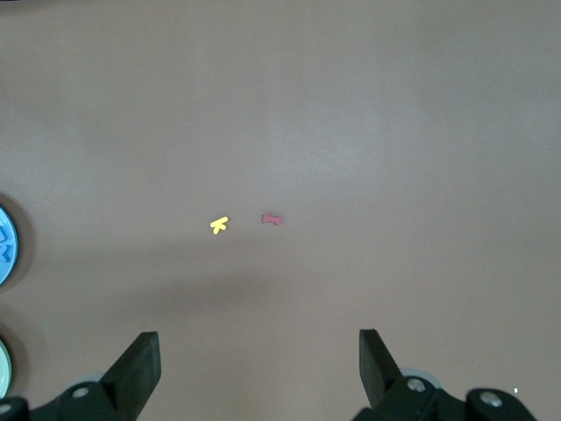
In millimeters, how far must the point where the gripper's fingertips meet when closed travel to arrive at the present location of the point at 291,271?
468

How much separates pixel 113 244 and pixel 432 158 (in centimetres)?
60.4

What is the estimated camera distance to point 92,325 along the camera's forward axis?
0.628m

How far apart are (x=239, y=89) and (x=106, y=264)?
0.400m

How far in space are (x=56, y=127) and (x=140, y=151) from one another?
6.09 inches

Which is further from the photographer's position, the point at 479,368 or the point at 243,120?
the point at 479,368

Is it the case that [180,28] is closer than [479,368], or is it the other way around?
[180,28]

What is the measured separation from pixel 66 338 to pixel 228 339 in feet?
0.997

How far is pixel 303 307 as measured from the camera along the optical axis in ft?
2.079

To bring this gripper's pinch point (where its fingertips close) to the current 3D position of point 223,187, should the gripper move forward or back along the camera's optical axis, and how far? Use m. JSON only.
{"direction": "forward", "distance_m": 0.450}

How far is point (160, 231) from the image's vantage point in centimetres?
61.7

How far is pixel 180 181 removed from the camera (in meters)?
0.611

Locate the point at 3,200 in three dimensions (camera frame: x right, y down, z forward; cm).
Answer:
(-50.3, -2.1, 60.7)

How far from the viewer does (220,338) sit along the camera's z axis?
24.96 inches

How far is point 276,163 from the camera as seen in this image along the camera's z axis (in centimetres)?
61.2

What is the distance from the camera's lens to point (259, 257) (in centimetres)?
62.5

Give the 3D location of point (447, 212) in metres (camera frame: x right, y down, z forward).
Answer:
(0.305, 0.001, 0.625)

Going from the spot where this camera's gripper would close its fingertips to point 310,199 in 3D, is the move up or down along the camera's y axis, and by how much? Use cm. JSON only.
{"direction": "up", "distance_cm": 8.2}

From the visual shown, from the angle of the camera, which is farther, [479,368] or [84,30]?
[479,368]

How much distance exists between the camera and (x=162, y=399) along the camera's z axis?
640 millimetres

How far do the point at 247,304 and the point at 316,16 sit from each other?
0.534 meters

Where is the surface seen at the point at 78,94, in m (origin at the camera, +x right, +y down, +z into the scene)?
(-0.361, -0.208, 0.595)

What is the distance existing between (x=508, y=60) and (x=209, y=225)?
61.7 cm

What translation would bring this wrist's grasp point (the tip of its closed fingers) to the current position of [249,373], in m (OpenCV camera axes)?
(-0.052, 0.246, 0.476)

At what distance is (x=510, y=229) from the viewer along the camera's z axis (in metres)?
0.629
